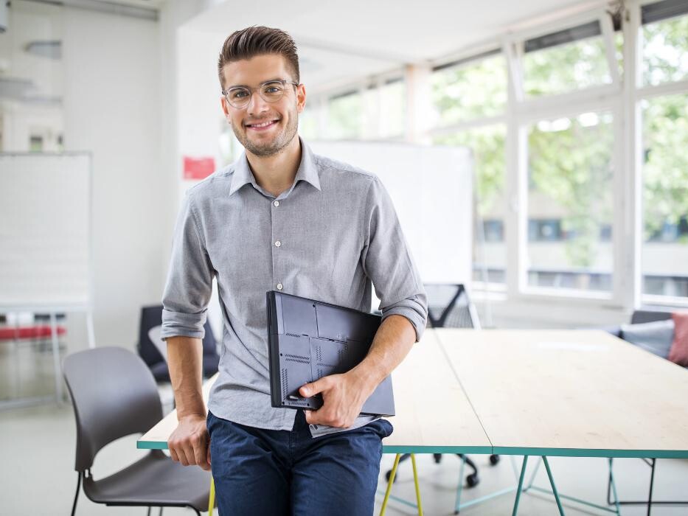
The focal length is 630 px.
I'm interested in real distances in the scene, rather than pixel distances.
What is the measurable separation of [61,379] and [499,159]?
186 inches

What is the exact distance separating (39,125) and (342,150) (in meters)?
2.61

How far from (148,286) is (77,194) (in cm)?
118

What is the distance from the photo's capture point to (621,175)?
217 inches

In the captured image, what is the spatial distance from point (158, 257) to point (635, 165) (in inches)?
170

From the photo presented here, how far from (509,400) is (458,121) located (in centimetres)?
514

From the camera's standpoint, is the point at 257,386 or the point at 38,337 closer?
the point at 257,386

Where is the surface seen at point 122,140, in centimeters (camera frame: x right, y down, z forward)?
(-202, -107, 568)

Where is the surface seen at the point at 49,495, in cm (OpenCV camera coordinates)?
(-157, 127, 331)

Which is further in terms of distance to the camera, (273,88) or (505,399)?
(505,399)

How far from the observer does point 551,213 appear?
617 cm

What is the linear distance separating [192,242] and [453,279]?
449 centimetres

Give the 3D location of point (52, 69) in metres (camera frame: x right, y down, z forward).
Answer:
(-2.52, -1.63, 5.36)

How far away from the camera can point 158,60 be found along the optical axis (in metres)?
5.77

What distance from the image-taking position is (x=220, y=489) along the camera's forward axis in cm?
136

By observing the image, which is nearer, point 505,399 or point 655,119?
point 505,399

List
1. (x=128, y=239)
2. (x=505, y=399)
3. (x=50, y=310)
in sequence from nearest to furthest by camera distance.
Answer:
(x=505, y=399)
(x=50, y=310)
(x=128, y=239)

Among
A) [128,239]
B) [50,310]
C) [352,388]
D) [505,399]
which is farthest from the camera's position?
[128,239]

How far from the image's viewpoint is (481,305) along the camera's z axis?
6680 mm

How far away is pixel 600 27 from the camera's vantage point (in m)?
5.55

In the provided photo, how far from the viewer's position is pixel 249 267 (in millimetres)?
1458

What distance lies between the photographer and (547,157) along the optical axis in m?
6.17

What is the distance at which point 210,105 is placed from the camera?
18.2 feet
